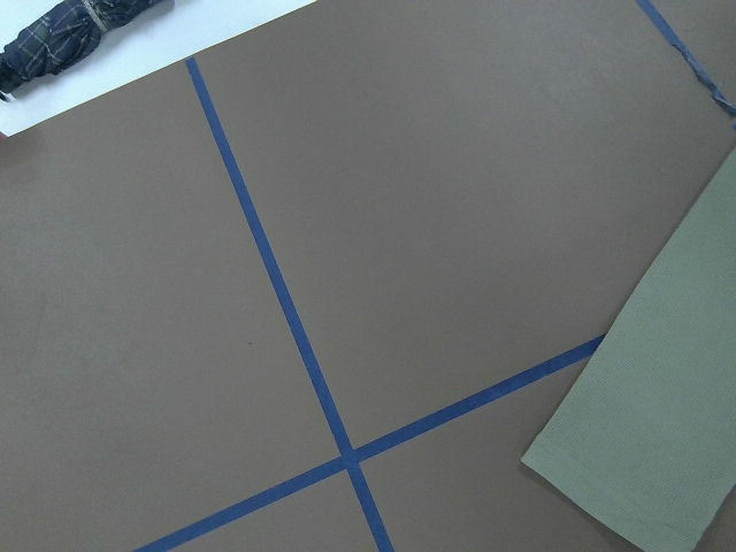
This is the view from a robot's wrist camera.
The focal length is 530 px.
### From the camera's viewpoint, is the folded umbrella located at 69,39 closer in than pixel 191,444?
no

### Could you work out the distance between pixel 142,262 and the folded umbrella located at 69,39? Roughly is fine.
0.34m

### In this photo, does pixel 117,293 lie less than 0.63m from the point the shot was taken from?
yes

### Find the distance between pixel 271,61 and the camera. Roughly is fine.
0.50m

### What's the range from the camera to pixel 488,352? Roughly is fine.
0.41m

